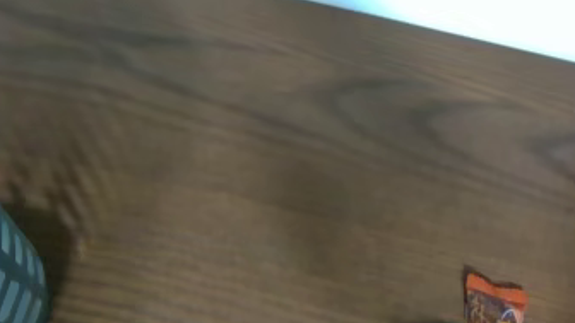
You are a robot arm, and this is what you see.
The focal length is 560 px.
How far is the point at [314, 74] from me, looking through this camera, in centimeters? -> 50.8
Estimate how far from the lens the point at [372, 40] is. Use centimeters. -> 52.5
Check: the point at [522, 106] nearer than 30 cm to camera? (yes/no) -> No
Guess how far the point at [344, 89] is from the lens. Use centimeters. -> 50.1
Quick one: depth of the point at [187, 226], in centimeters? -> 44.3
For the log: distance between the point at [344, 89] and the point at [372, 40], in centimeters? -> 6.2
